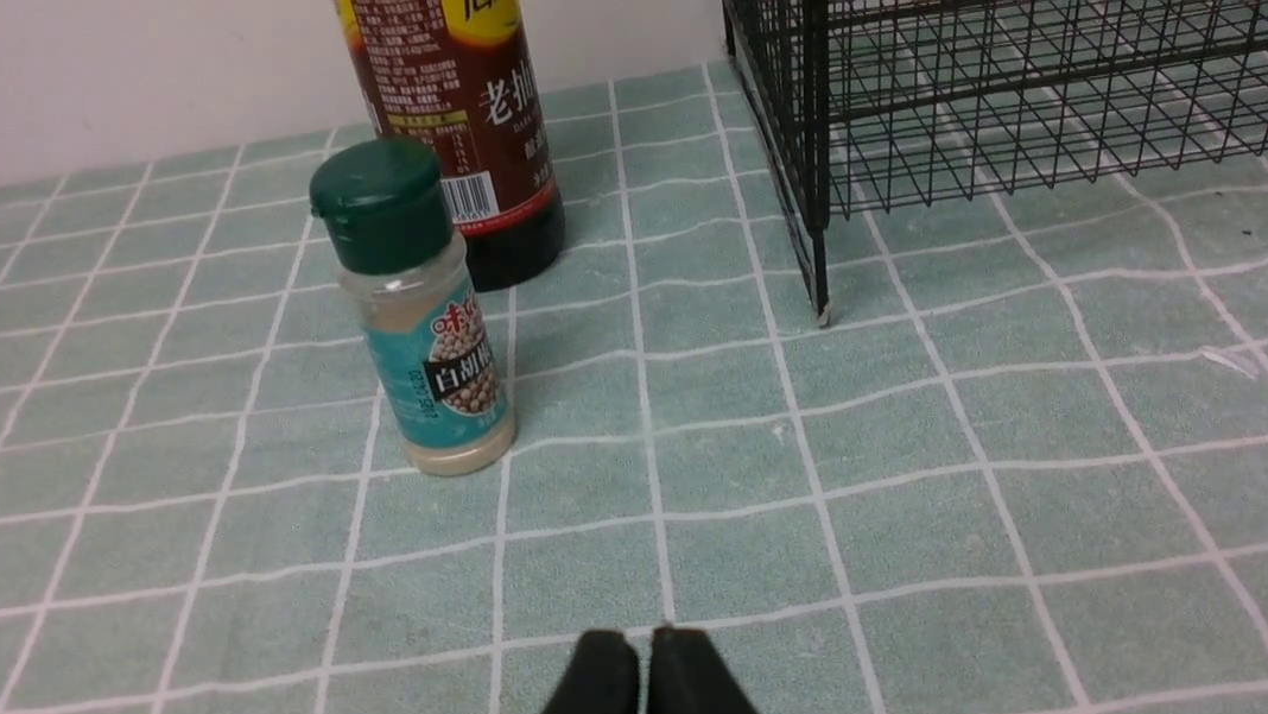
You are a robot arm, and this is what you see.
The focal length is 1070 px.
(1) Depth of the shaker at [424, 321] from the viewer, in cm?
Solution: That's 30.9 centimetres.
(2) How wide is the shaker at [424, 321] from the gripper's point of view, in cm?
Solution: My estimate is 3.4 centimetres.
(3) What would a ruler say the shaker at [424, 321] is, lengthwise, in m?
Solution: Maybe 0.106 metres.
